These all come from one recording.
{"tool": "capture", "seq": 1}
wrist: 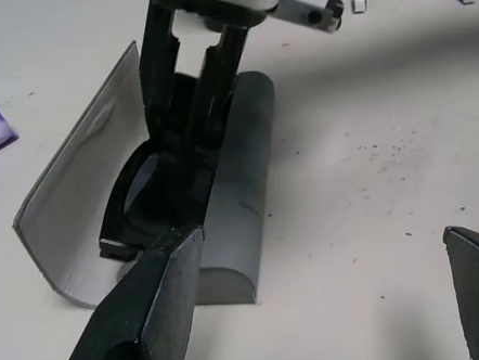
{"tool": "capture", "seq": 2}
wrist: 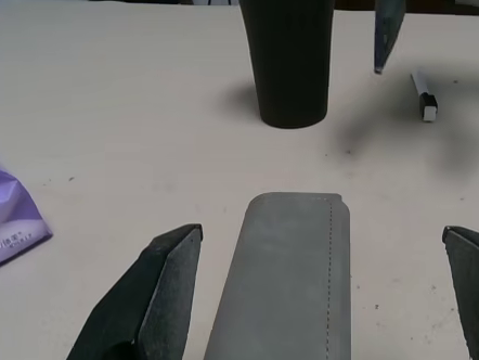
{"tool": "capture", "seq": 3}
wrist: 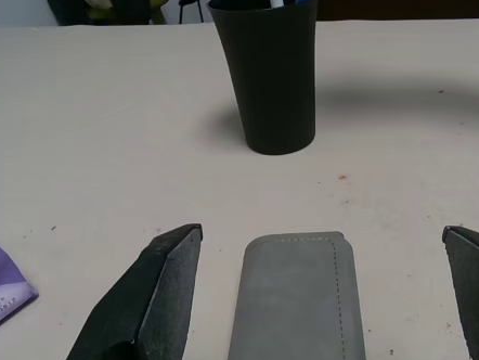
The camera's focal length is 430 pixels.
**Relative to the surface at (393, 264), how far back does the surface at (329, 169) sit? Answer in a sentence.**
The distance from the camera to the surface at (329, 169) minus the distance to the surface at (393, 264) comes out to 0.088m.

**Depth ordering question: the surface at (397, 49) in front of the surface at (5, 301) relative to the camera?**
No

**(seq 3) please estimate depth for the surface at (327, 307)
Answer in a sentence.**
In camera coordinates, the surface at (327, 307) has a depth of 0.183m.

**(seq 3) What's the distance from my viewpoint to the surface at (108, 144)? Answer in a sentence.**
The camera's distance to the surface at (108, 144) comes out to 0.416m.

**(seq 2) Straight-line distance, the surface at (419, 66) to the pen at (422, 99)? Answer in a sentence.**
A string stretched from the surface at (419, 66) to the pen at (422, 99) would measure 0.112m.

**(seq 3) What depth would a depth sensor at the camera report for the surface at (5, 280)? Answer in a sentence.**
Looking through the camera, the surface at (5, 280) is about 0.240m away.

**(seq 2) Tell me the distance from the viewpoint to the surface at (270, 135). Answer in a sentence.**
Looking through the camera, the surface at (270, 135) is about 0.355m away.

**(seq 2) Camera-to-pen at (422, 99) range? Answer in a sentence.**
Along the camera's viewing axis, the pen at (422, 99) is 0.347m out.

